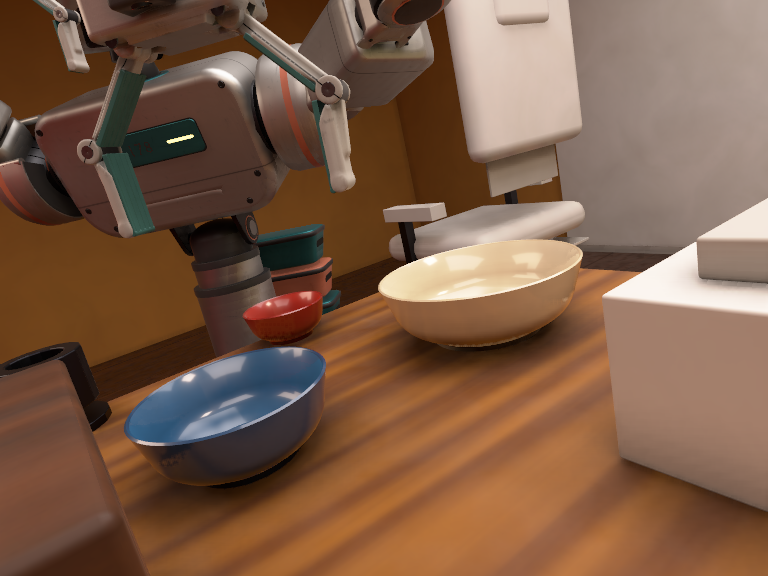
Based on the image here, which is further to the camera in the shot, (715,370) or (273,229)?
(273,229)

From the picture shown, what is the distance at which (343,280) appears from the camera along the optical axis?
437.2cm

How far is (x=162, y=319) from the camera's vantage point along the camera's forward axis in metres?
3.740

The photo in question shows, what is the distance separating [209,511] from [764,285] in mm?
302

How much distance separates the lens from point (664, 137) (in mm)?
2951

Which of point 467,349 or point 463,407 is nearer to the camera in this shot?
point 463,407

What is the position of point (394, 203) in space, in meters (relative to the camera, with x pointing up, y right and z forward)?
(0.790, 0.098, 4.840)

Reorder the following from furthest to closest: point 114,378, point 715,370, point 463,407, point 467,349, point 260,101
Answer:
point 114,378
point 260,101
point 467,349
point 463,407
point 715,370

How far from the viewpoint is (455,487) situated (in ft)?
0.898

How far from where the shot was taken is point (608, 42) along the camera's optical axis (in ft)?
9.941

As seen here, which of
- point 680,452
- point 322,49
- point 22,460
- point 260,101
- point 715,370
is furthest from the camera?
point 260,101

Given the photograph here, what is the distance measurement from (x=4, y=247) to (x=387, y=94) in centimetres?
332.8

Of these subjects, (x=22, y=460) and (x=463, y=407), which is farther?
(x=463, y=407)

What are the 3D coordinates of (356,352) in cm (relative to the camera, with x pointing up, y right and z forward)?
(-6.1, -2.6, 49.3)

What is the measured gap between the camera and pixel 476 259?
1.791ft

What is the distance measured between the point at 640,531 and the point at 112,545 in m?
0.208

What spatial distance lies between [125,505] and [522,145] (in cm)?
161.2

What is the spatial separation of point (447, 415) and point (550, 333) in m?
0.143

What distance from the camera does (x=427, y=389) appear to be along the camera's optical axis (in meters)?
0.388

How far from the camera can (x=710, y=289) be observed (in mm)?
223

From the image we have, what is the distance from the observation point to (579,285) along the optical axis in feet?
1.772

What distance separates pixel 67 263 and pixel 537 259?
11.871ft

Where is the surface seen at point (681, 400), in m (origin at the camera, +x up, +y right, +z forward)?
(-0.050, 0.132, 0.229)
